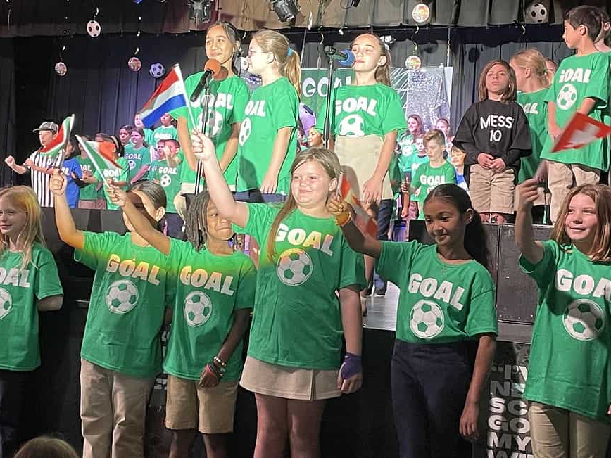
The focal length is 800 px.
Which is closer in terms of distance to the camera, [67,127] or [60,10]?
[67,127]

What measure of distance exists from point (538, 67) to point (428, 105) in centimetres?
436

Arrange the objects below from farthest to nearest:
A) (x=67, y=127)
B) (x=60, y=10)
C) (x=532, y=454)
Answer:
(x=60, y=10) → (x=67, y=127) → (x=532, y=454)

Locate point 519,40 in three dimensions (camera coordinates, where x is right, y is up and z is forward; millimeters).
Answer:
(2367, 2083, 8845)

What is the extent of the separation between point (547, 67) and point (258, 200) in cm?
264

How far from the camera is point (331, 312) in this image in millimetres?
2902

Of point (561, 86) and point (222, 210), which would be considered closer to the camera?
point (222, 210)

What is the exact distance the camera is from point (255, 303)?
3.01 metres

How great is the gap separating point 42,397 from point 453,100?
6697 millimetres

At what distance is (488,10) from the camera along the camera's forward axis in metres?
7.21

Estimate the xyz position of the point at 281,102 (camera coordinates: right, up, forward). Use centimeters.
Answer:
(-11, 58, 362)

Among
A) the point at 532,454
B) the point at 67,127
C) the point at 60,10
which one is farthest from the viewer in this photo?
the point at 60,10

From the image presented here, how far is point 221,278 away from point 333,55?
5.08ft

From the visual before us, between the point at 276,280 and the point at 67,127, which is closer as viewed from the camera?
the point at 276,280

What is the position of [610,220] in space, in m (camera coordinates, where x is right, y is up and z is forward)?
(1.02, 0.03, 2.67)

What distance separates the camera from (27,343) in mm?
3332

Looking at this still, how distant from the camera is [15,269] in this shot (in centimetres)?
339

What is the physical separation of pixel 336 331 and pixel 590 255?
0.91 m

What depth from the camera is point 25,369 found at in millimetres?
3321

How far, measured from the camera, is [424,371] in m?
2.74

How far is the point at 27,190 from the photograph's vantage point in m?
3.47

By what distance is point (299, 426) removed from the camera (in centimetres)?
284

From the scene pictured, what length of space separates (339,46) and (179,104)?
613cm
